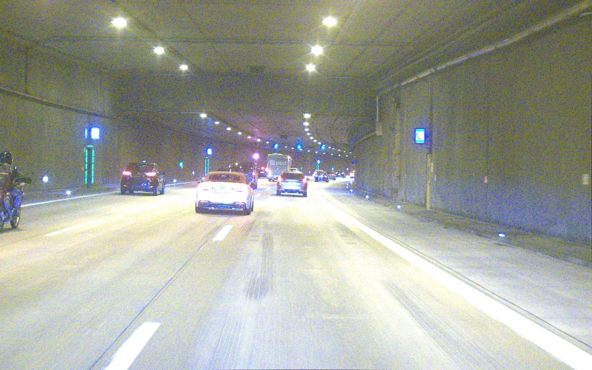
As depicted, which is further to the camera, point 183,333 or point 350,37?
point 350,37

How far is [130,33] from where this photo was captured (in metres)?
40.4

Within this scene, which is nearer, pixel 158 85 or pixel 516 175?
pixel 516 175

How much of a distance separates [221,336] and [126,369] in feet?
5.65

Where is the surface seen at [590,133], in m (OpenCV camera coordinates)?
(6.01, -0.95, 21.40)

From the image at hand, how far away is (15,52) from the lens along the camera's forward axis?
38.6 m

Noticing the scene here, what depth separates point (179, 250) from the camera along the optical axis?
1903 centimetres

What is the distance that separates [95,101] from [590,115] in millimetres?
37057

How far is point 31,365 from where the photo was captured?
8.11 metres

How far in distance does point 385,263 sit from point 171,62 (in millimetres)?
40259

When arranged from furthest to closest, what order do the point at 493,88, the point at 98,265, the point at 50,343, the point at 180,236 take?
the point at 493,88, the point at 180,236, the point at 98,265, the point at 50,343

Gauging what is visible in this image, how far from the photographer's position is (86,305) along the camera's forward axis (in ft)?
38.2

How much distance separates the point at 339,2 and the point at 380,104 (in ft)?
117

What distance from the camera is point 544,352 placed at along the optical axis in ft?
29.1

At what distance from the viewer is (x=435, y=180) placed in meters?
43.8

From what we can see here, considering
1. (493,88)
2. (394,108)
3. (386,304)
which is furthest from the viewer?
(394,108)

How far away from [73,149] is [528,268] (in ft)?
115

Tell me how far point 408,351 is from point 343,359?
71 centimetres

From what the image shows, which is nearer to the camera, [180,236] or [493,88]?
[180,236]

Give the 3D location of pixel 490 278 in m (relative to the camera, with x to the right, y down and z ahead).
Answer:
(2.82, 1.39, 15.14)

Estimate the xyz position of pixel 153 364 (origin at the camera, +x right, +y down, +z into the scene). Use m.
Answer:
(-1.09, 1.41, 8.22)

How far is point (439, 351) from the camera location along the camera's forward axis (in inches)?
352

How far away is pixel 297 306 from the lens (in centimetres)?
1172
